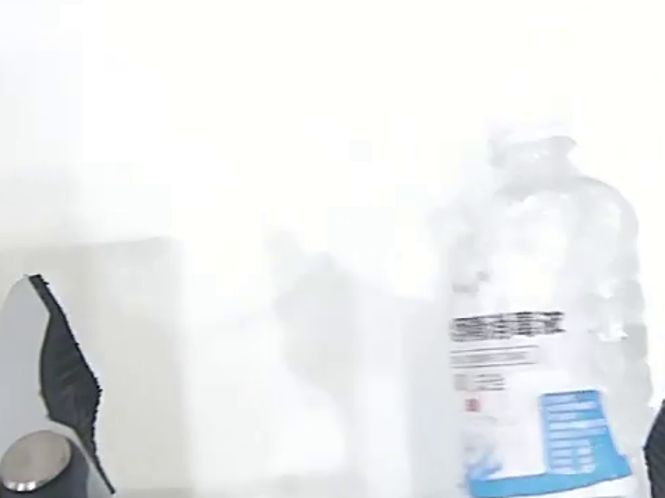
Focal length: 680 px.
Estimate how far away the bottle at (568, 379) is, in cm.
21.5
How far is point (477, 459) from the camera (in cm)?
21.6
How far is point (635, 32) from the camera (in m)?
0.27
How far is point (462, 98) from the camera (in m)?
0.27
